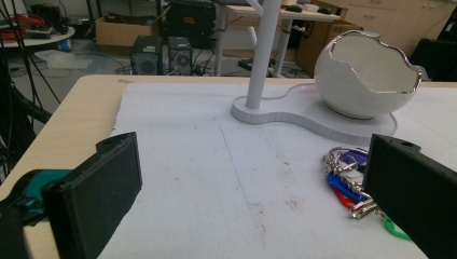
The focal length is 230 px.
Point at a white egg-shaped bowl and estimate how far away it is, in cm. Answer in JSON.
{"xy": [383, 77], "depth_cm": 36.4}
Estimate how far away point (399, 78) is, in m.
0.342
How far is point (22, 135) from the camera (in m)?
0.961
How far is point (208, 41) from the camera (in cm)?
262.0
